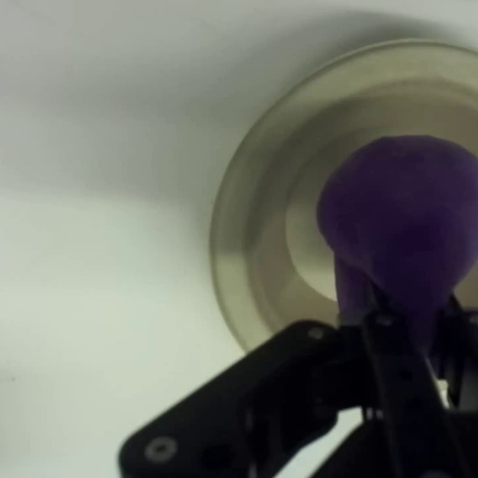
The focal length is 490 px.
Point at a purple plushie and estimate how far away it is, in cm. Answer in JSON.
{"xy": [408, 201], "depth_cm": 15.0}
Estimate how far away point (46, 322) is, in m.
0.212
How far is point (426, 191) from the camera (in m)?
0.150
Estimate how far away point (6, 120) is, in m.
0.183
